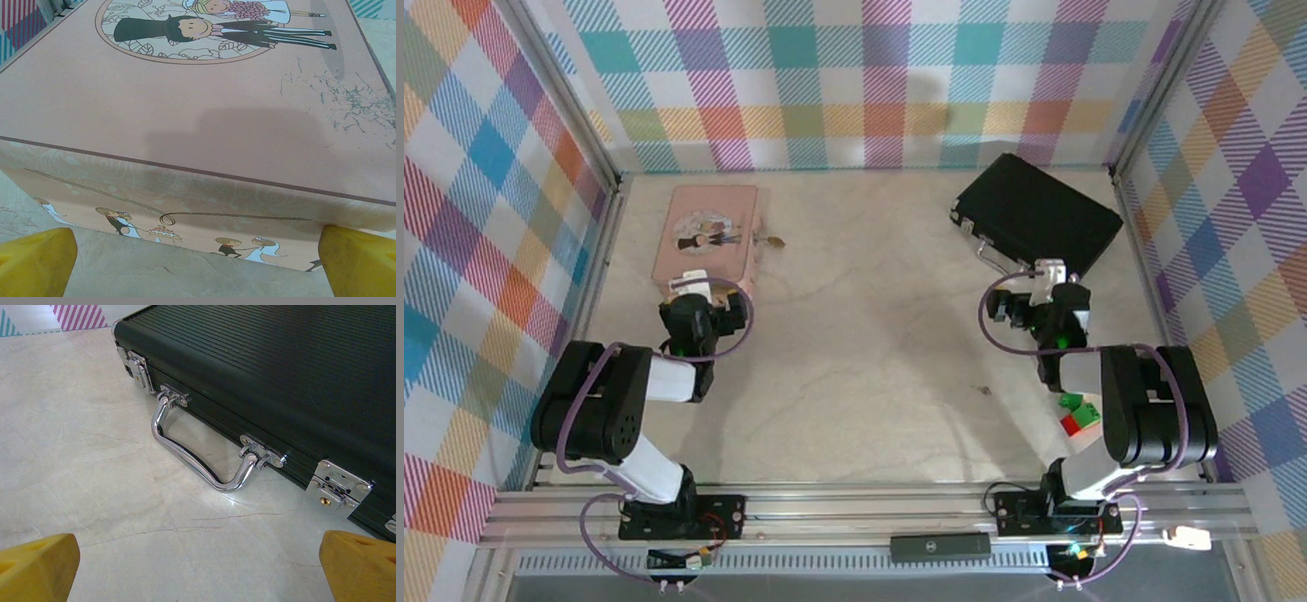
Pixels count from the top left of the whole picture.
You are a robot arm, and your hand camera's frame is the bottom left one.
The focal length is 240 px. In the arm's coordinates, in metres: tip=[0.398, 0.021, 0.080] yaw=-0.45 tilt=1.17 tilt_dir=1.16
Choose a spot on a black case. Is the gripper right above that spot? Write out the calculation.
Black case: pixel (279, 372)
Where the gripper would land: (210, 586)
Error right in the picture ≈ 0.053 m
Error up in the picture ≈ 0.107 m
Picture right, in the arm's axes = (cos(yaw), sin(yaw)) = (cos(-0.45), sin(-0.45)) = (0.900, -0.435)
Picture up, in the arm's axes = (-sin(yaw), cos(yaw)) = (0.435, 0.900)
Move = error right * picture right + error up * picture up = 0.053 * (0.900, -0.435) + 0.107 * (0.435, 0.900) = (0.094, 0.073) m
New position = tip + move = (0.398, 0.021) + (0.094, 0.073) = (0.492, 0.094) m
Distance to move = sqrt(0.094^2 + 0.073^2) = 0.119 m
Lined up (within 0.02 m)? 0.119 >= 0.02, so no
